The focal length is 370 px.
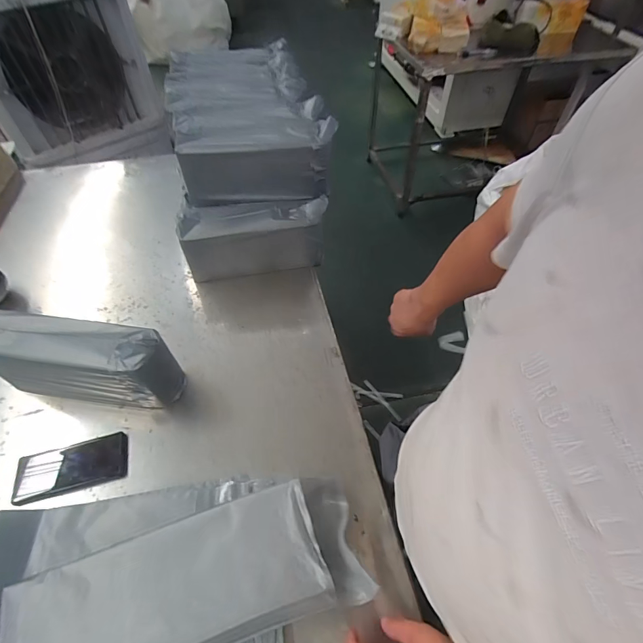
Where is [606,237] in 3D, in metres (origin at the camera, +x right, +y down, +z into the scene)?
(0.161, -0.048, 0.210)

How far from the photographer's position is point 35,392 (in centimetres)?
70.2

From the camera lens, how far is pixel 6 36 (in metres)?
1.563

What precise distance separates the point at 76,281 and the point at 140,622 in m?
0.748

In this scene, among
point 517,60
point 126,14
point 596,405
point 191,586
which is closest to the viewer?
point 596,405

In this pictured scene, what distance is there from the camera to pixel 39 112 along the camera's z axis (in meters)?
1.748

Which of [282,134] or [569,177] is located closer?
[569,177]

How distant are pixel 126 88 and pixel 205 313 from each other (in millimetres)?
1773

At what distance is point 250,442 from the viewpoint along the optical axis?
2.136 feet

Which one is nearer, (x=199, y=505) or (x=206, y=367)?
(x=199, y=505)

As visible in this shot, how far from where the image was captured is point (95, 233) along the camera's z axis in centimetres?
96.6

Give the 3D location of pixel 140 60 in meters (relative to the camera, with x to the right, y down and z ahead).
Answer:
(-0.915, -1.315, 1.877)

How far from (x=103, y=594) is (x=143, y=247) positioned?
74.3 centimetres

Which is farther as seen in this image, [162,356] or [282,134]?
[282,134]

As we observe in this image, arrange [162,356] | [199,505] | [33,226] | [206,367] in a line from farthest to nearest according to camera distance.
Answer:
[33,226], [206,367], [162,356], [199,505]

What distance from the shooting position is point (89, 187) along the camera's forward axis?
1095mm

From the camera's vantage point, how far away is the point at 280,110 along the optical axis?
31.90 inches

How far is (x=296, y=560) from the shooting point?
0.443 m

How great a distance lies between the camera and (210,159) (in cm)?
74.3

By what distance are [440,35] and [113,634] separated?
2543mm

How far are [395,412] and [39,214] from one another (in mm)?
1366

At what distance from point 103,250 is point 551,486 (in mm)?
1024

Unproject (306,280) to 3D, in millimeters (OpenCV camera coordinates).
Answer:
(-35, -97, 879)
